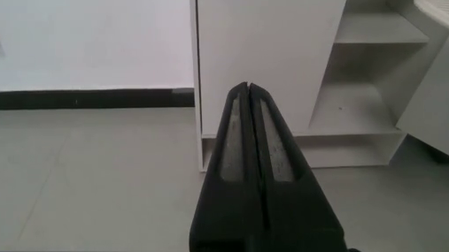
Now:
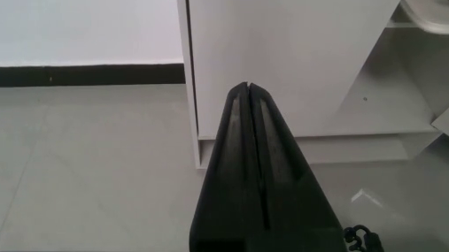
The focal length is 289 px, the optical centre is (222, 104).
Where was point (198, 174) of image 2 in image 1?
[200, 178]
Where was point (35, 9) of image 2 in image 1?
[75, 41]
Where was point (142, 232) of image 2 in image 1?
[154, 223]
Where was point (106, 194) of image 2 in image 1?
[123, 192]
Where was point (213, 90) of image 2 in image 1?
[216, 89]
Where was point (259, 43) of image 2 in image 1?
[248, 49]
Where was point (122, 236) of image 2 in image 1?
[136, 226]
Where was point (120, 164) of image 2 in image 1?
[135, 168]
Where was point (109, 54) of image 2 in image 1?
[128, 79]
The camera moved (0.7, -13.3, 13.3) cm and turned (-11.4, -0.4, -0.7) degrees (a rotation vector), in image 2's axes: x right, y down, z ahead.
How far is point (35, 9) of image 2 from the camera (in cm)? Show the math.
Match in image 1: (75, 41)
Lens distortion: small
Without the rotation = (75, 41) rotated by (11.4, 0.4, 0.7) degrees = (69, -24)
Shift in x = 69 - 35 = 34 px
Pixels from centre = 69 - 222 = -153 px
Depth = (focal length * move right - pixels from centre * move ahead) / shift = (289 * 0.7 - (-153) * 13.3) / 34 = (202.3 - (-2034.9)) / 34 = 2237.2 / 34 = 65.8 cm
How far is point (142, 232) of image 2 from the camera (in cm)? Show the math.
Match in image 1: (154, 223)
Lens distortion: small
Without the rotation = (154, 223) rotated by (11.4, 0.4, 0.7) degrees = (159, 159)
Shift in y = 159 - 232 = -73 px
Pixels from centre = 159 - 104 = 55 px
Depth = (focal length * move down - pixels from centre * move ahead) / shift = (289 * (-13.3) - 55 * 13.3) / (-73) = (-3843.7 - 731.5) / (-73) = -4575.2 / (-73) = 62.7 cm
